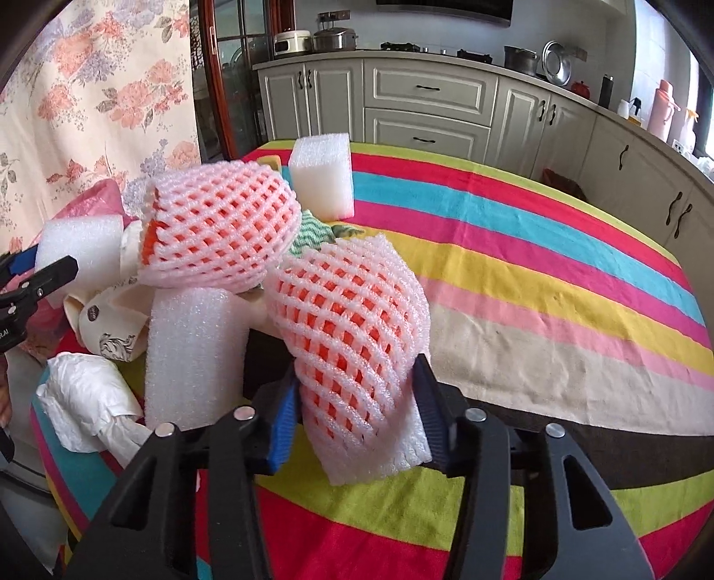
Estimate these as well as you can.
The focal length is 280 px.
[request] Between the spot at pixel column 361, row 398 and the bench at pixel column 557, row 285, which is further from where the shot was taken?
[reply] the bench at pixel column 557, row 285
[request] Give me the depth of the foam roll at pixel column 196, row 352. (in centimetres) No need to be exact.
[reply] approximately 12 cm
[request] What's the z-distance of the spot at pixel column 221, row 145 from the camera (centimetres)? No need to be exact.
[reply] approximately 161 cm
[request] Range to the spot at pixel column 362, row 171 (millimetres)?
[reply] approximately 327 mm
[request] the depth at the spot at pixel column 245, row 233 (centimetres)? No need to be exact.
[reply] approximately 13 cm
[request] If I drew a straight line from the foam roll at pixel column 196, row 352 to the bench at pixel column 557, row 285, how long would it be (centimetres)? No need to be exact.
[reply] approximately 27 cm
